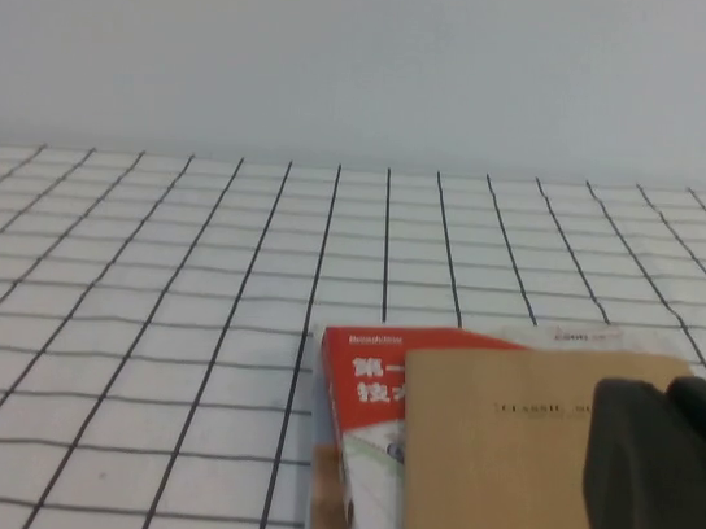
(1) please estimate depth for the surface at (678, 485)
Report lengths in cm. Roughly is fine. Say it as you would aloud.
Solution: nine centimetres
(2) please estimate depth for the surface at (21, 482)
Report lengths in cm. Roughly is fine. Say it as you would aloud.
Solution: thirty-five centimetres
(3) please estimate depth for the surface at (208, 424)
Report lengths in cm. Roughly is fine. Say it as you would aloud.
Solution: thirty-nine centimetres
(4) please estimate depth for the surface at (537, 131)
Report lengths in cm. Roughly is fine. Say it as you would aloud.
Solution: seventy-five centimetres
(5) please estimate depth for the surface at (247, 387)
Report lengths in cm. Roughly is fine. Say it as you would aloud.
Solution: forty-two centimetres
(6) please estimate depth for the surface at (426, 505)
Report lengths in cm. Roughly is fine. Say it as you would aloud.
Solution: thirty centimetres
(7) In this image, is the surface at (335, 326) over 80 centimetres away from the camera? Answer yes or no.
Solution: no
